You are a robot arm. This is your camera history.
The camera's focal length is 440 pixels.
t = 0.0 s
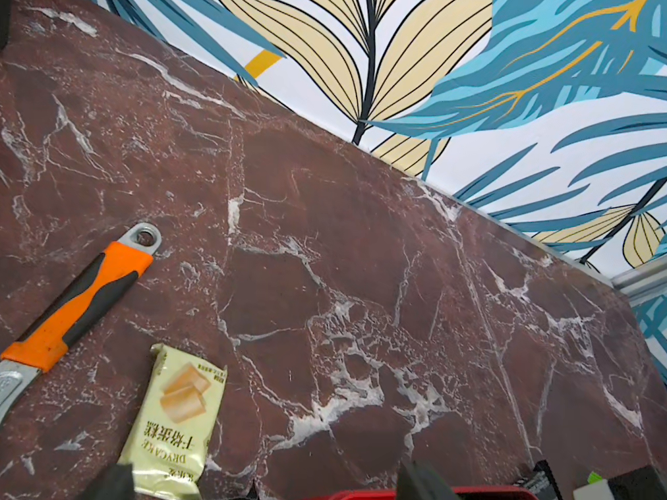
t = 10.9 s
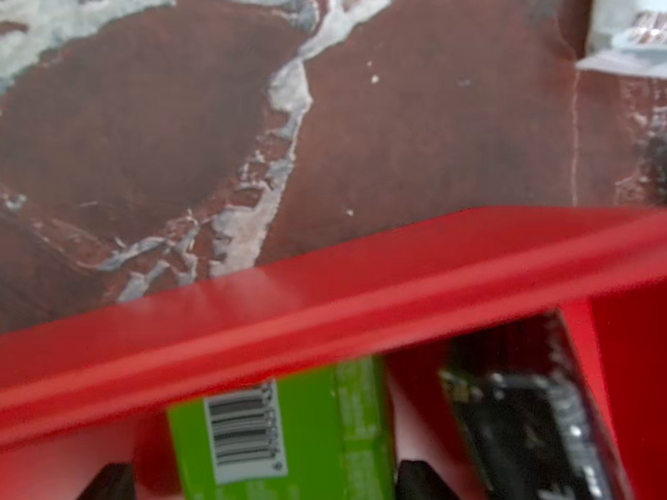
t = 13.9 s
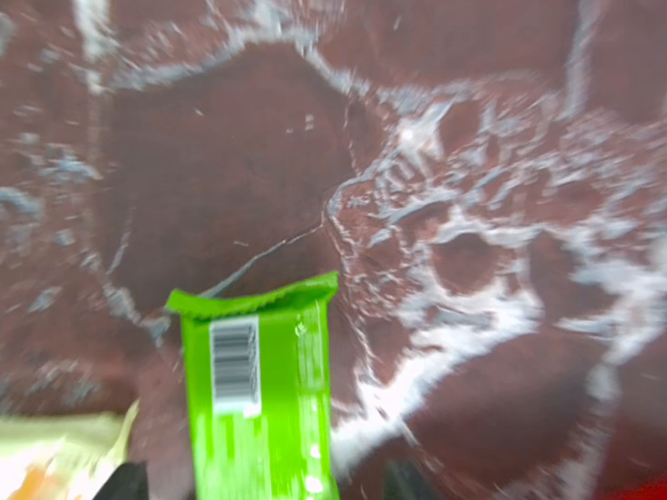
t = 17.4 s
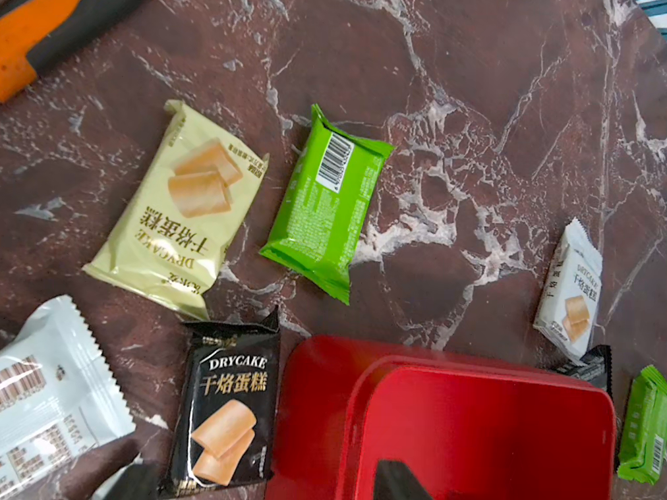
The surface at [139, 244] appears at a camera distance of 16.3 centimeters.
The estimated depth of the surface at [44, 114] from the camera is 15.5 centimeters.
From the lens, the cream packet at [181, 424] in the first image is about 25.0 centimeters away.
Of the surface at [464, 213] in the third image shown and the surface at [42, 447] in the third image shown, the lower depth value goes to the surface at [42, 447] in the third image shown.
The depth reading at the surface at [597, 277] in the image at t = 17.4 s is 36.4 centimeters.
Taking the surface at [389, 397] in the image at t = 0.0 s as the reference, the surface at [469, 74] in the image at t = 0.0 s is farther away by 12.3 centimeters.
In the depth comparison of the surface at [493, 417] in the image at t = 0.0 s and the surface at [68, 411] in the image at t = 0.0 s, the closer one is the surface at [68, 411] in the image at t = 0.0 s.
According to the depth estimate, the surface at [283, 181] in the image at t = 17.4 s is 21.9 centimeters from the camera.
